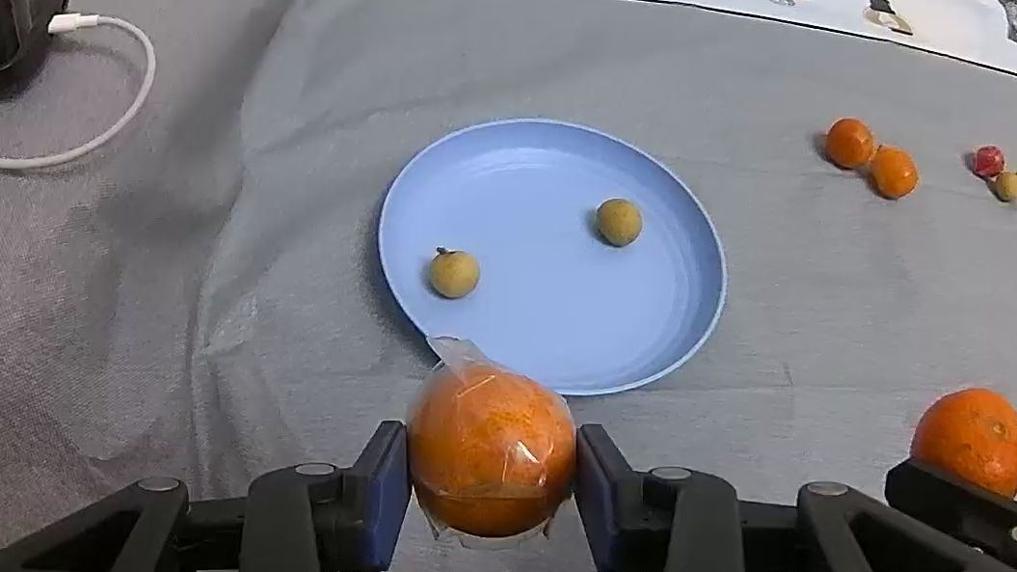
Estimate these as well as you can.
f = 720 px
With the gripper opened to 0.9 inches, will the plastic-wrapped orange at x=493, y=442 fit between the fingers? no
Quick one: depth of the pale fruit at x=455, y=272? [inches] roughly 15.1 inches
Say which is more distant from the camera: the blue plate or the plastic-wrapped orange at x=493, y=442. the blue plate
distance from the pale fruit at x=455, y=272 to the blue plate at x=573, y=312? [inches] roughly 2.7 inches
